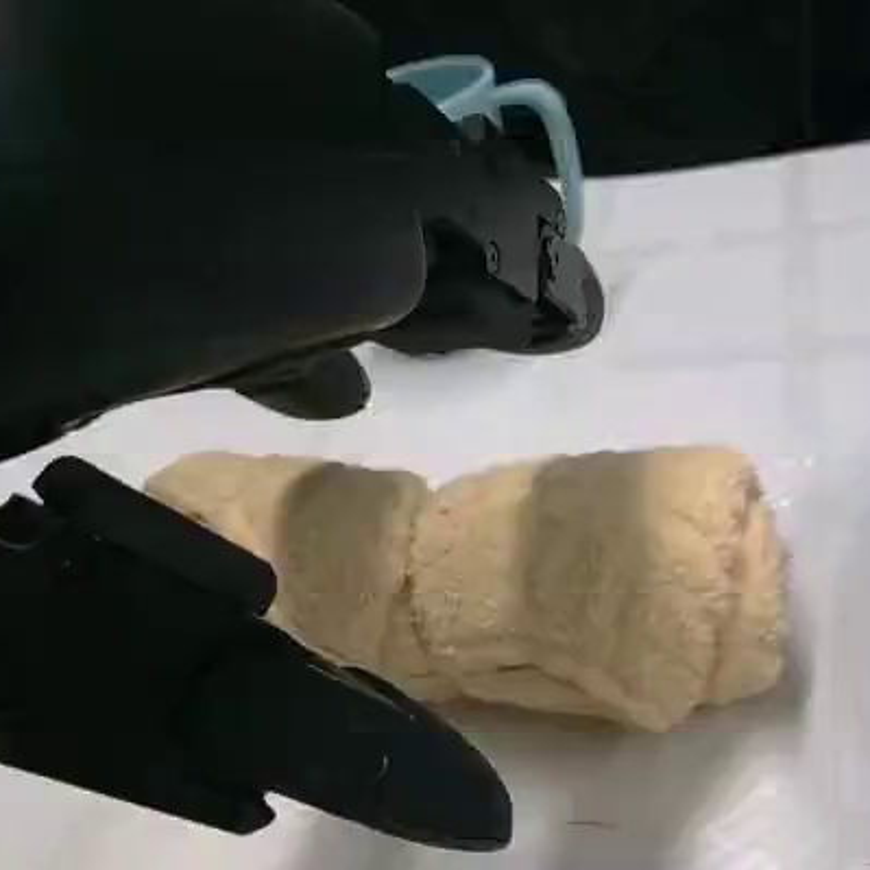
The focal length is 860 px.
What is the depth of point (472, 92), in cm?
29.9
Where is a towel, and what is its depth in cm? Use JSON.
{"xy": [541, 576], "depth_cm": 17.7}
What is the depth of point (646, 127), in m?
0.693
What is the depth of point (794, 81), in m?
0.658
